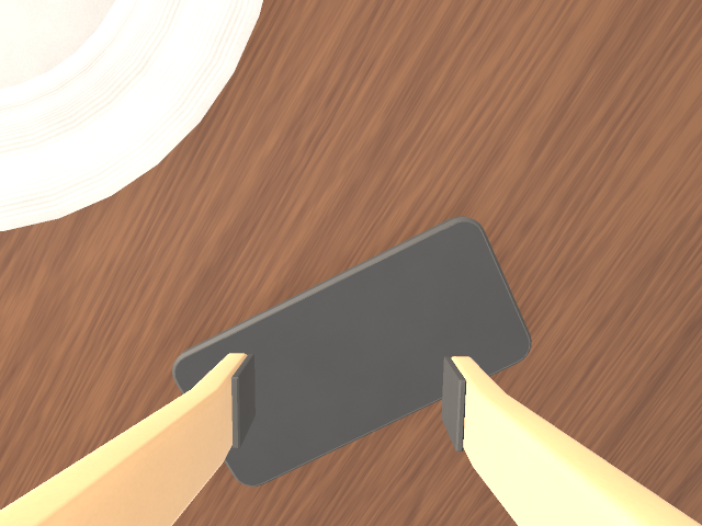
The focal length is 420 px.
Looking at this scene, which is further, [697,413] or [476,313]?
[697,413]

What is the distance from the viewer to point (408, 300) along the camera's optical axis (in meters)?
0.190

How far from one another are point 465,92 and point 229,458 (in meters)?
0.200

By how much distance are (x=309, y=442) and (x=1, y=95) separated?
20.0cm

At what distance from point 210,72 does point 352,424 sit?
0.542 feet

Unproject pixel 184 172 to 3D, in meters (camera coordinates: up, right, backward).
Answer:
(0.040, -0.073, -0.185)

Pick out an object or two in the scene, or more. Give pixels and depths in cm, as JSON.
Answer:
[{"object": "phone", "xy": [365, 346], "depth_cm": 19.3}]

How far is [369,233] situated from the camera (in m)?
0.192

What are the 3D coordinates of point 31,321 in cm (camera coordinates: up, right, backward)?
(-2.7, -14.8, -19.3)

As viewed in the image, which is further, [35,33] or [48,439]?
[48,439]

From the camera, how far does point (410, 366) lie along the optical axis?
19.5cm

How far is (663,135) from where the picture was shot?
0.622 ft

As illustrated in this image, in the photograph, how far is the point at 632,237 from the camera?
0.646 feet

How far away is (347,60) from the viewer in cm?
17.9

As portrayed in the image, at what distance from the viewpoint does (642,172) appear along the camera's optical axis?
192 mm

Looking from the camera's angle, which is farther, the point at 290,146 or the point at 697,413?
the point at 697,413

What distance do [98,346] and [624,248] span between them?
25.2 centimetres

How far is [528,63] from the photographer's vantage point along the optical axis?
18.2 cm
